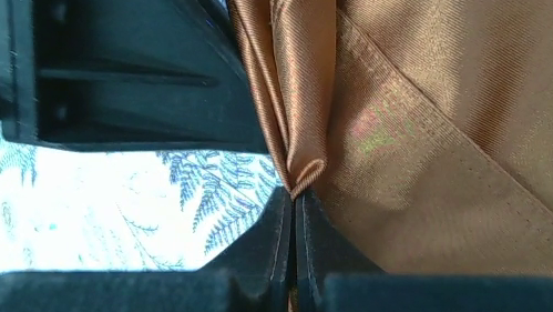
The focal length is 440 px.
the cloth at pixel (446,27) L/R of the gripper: right
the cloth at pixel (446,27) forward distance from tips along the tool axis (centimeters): 2.5
